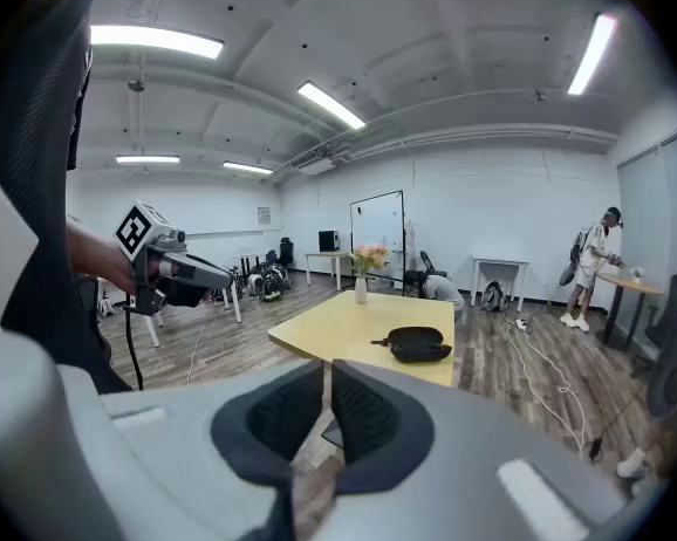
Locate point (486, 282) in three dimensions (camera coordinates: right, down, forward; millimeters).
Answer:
(2596, 210, 2605)

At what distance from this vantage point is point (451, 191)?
2.893 meters

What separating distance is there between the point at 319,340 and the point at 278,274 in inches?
134.32

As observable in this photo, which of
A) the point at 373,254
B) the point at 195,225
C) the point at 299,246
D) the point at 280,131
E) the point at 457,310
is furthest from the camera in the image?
the point at 299,246

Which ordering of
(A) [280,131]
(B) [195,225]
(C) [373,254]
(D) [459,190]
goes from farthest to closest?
(B) [195,225], (A) [280,131], (D) [459,190], (C) [373,254]

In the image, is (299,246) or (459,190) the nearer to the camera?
(459,190)

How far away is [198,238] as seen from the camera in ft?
13.243

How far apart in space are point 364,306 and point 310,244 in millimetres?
4836

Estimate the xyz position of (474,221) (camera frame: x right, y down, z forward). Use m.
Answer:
(2.462, -0.870, 2.708)

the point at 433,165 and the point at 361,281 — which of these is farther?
the point at 433,165

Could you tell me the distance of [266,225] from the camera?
5.827m

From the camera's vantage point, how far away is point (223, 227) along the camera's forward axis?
4.588m

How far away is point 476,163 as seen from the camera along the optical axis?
8.193ft

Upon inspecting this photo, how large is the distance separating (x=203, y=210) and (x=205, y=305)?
2880 millimetres

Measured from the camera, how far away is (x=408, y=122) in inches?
111.93

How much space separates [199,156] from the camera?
330.6 centimetres

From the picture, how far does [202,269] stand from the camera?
0.200 meters

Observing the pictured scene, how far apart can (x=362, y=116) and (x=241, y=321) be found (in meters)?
4.144

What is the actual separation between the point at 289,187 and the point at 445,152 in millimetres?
4955

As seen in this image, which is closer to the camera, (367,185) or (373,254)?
(373,254)

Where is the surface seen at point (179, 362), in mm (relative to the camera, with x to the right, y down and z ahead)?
(-1648, 971, 1315)

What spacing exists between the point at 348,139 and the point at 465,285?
3.955 meters

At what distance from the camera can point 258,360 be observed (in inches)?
60.29
